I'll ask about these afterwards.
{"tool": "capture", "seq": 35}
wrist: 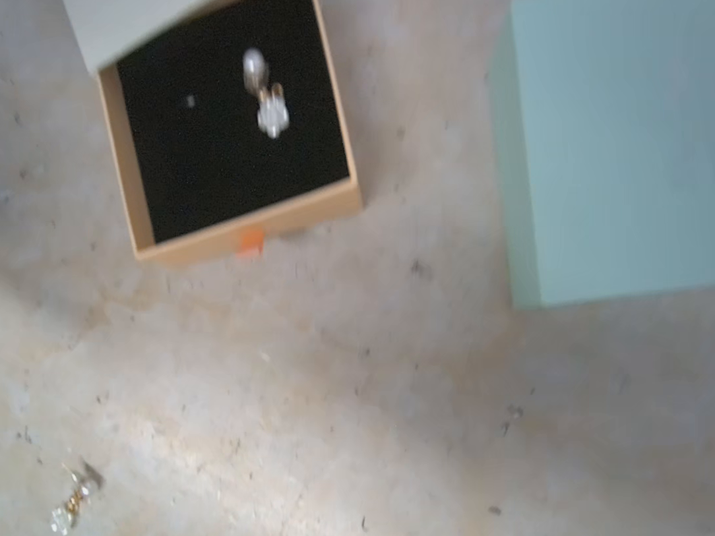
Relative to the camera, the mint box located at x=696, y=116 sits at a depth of 149 millimeters.
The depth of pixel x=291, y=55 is 175 millimeters.
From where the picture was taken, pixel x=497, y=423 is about 177 millimeters away.
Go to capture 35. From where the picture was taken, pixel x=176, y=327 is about 192 millimeters away.
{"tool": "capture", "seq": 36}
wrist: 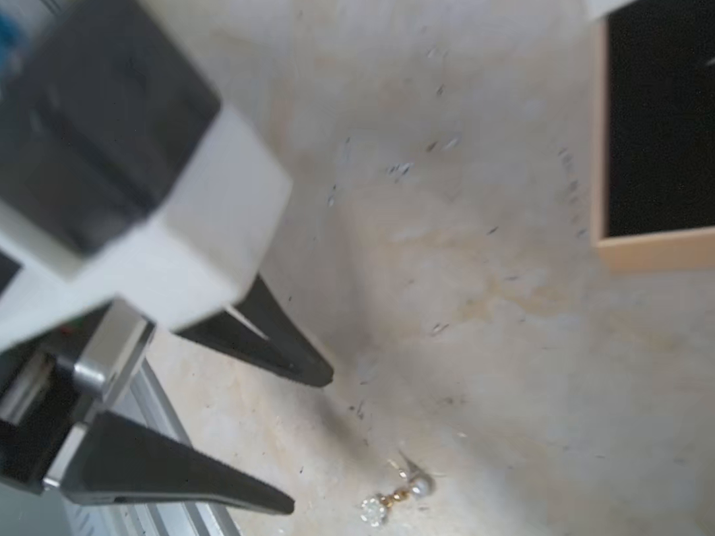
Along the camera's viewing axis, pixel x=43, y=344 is 111 millimeters out.
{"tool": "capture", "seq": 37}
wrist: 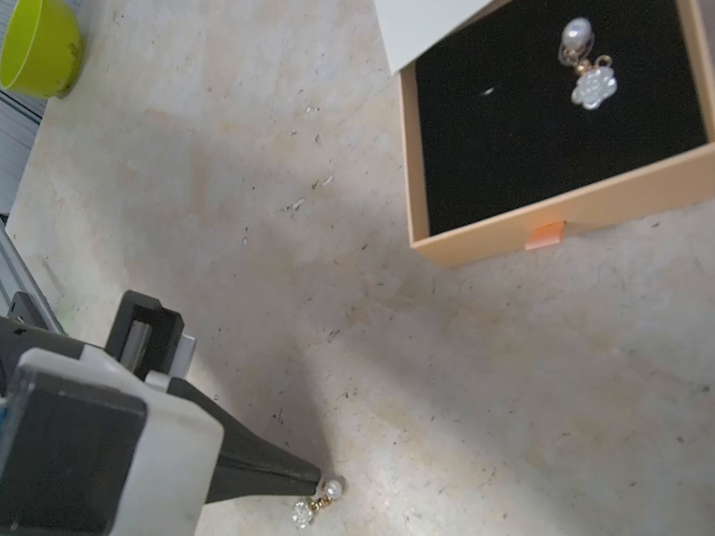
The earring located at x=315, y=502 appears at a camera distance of 201 millimeters.
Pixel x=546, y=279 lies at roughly 174 millimeters from the camera.
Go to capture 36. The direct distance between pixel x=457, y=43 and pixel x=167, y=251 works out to 197 millimeters.
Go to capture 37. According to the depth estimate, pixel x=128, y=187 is 374 millimeters from the camera.
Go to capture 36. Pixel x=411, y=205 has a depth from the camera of 217 millimeters.
